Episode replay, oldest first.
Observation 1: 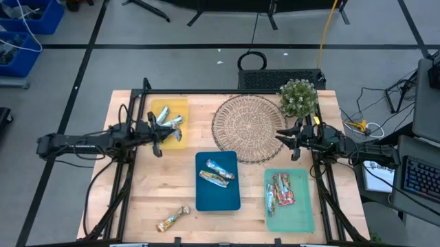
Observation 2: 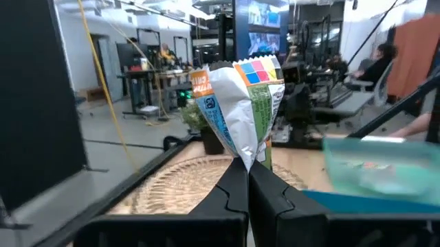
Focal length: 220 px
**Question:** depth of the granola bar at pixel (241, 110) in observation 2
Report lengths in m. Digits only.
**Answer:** 0.10

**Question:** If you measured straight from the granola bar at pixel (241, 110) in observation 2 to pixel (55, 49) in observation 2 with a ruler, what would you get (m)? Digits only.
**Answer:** 2.50

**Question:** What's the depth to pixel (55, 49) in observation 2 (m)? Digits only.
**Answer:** 1.98

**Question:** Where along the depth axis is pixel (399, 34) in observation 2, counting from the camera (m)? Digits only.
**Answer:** 3.67

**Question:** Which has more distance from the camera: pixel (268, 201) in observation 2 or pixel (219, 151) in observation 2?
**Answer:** pixel (219, 151) in observation 2

